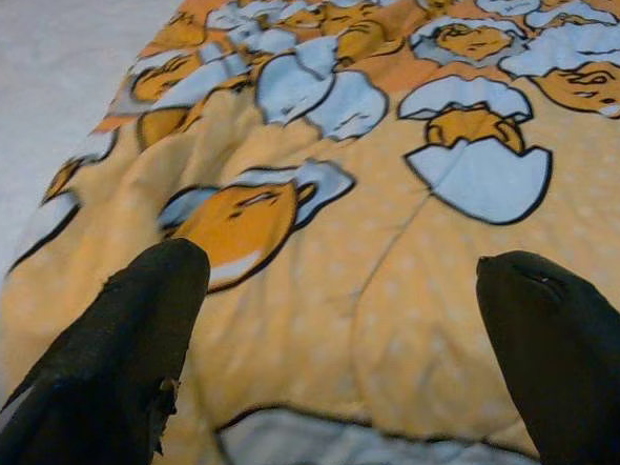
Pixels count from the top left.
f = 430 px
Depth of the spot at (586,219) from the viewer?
14 in
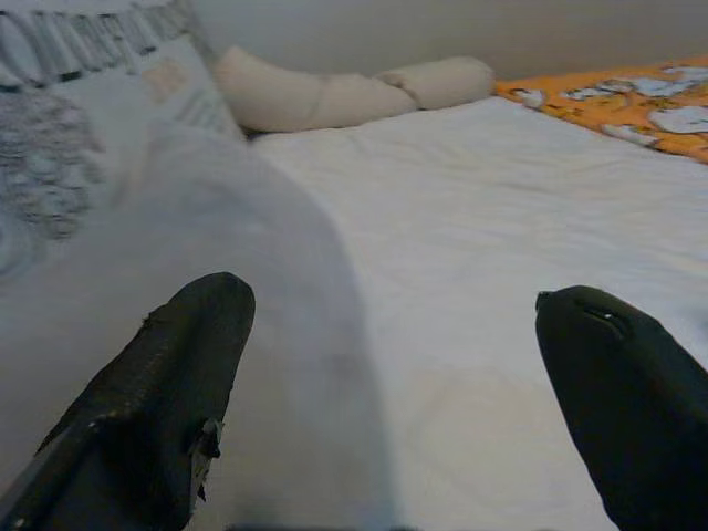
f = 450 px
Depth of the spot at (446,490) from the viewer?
12 in
